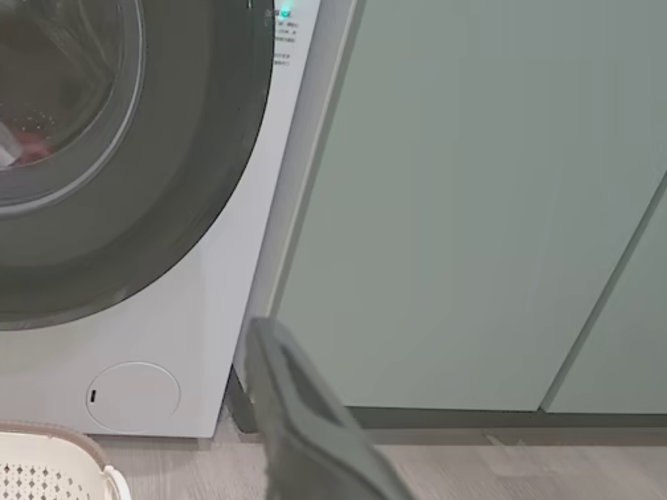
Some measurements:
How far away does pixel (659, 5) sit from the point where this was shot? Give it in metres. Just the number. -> 0.733
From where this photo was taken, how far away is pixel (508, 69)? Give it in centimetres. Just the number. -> 70.2
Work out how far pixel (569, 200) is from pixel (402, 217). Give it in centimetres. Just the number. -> 19.5
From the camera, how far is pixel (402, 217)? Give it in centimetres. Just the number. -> 74.4
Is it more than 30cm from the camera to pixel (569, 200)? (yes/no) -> yes
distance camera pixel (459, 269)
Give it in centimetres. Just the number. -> 81.0
